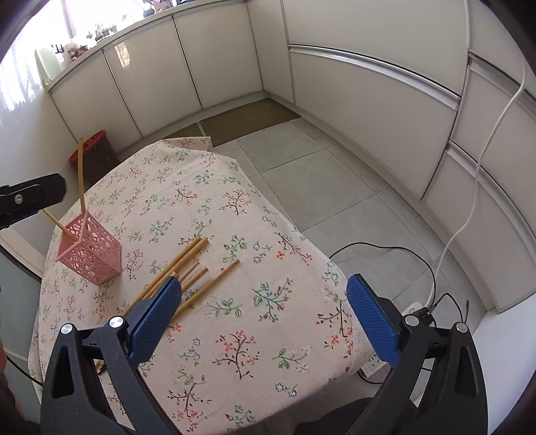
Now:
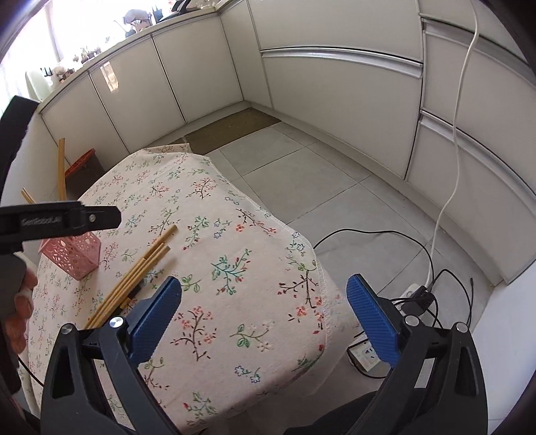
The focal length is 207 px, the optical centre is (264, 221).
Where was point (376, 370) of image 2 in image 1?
[375, 376]
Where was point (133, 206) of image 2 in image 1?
[156, 209]
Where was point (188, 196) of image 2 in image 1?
[221, 209]
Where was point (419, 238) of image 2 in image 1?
[426, 257]
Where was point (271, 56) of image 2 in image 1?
[300, 52]
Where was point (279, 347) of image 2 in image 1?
[314, 368]
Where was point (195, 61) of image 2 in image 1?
[216, 47]
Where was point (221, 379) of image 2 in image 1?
[262, 394]
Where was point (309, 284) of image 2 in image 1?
[342, 315]
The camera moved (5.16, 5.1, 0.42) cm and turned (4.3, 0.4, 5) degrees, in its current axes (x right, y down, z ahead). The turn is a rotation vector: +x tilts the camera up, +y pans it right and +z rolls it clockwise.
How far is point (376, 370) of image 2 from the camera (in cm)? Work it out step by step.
In image 1: (375, 376)
Lens distortion: too large to triangulate
Estimated depth ≈ 28.5 cm
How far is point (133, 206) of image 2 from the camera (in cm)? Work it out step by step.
In image 1: (156, 209)
Lens distortion: too large to triangulate
Estimated depth ≈ 34.1 cm
